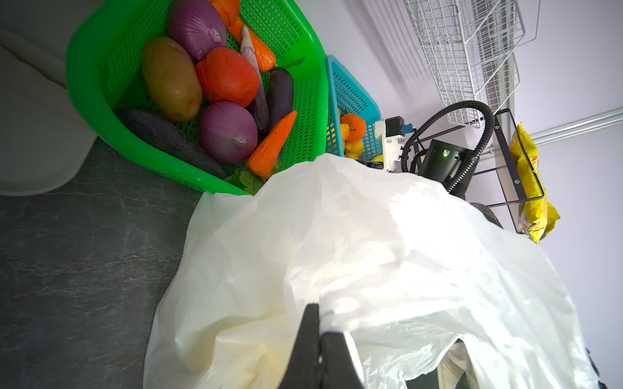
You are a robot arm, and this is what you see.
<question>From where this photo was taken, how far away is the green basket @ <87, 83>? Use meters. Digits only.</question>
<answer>0.143</answer>
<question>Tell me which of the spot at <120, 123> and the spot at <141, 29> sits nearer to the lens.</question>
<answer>spot at <120, 123></answer>
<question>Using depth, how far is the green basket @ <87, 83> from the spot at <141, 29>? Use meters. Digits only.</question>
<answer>0.097</answer>
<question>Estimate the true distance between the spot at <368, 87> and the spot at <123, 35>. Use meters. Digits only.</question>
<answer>0.510</answer>
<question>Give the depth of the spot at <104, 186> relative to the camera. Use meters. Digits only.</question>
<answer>0.212</answer>
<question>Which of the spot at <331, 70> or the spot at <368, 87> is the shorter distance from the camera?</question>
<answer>spot at <331, 70></answer>
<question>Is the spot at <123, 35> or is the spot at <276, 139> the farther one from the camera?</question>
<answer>spot at <276, 139></answer>
